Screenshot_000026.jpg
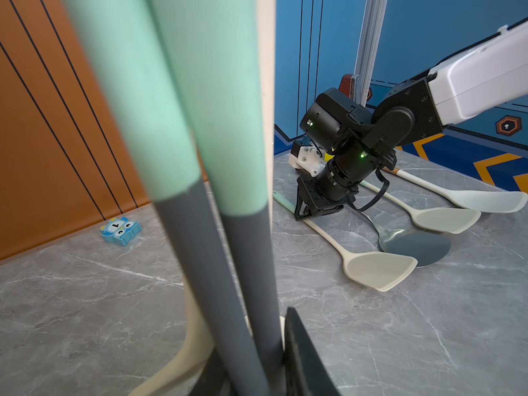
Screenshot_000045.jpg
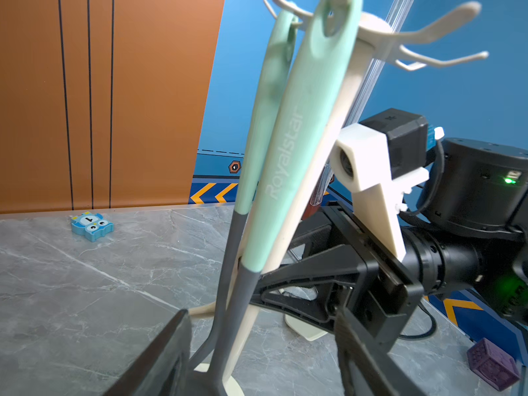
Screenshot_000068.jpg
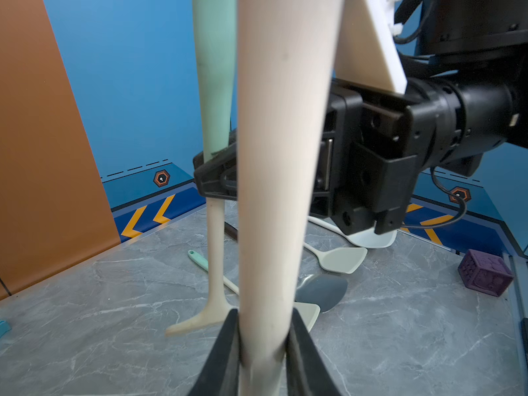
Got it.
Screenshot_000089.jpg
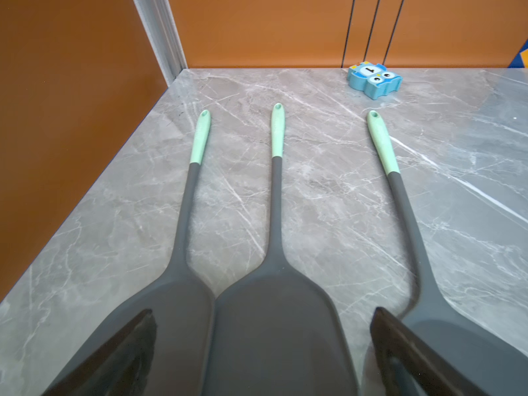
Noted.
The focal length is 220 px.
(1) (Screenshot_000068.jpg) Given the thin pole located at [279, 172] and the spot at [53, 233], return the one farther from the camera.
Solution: the spot at [53, 233]
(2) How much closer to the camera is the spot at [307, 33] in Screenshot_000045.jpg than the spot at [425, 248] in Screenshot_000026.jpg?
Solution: 300 millimeters
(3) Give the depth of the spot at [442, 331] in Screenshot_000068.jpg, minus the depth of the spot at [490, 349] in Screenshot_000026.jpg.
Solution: 102 millimeters
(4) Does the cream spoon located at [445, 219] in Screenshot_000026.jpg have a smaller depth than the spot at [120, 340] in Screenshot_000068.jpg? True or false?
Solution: false
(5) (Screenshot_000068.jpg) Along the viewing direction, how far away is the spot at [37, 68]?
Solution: 373 millimeters
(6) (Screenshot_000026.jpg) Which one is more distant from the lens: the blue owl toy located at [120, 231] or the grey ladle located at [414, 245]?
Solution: the blue owl toy
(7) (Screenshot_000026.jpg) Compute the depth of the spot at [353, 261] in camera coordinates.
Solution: 384 millimeters
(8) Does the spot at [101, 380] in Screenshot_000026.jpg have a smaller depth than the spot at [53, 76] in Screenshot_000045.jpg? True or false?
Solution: true
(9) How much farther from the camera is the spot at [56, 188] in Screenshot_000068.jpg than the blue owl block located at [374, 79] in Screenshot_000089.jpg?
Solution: 123 millimeters
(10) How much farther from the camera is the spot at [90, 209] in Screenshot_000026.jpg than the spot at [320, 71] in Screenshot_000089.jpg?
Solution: 124 millimeters
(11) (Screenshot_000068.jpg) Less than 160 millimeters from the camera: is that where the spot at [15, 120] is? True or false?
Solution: false
